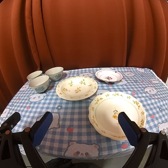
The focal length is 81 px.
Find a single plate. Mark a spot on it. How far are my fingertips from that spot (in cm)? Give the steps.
Where the fingertips would meet: pixel (85, 111), depth ≈ 12.9 cm
Single plate: pixel (77, 88), depth ≈ 42.3 cm
Forward = object depth - fingertip depth = 42.3 - 12.9 = 29.4 cm
Right of the fingertips ≈ -4.4 cm
Down from the fingertips ≈ -4.5 cm
Straight-line distance = sqrt(forward^2 + right^2 + down^2) = sqrt(29.4^2 + (-4.4)^2 + (-4.5)^2) = 30.1 cm
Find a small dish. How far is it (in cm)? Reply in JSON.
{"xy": [108, 77], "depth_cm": 50.0}
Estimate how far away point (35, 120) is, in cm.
27.0
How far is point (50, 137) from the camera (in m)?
0.216
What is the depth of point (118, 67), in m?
0.613
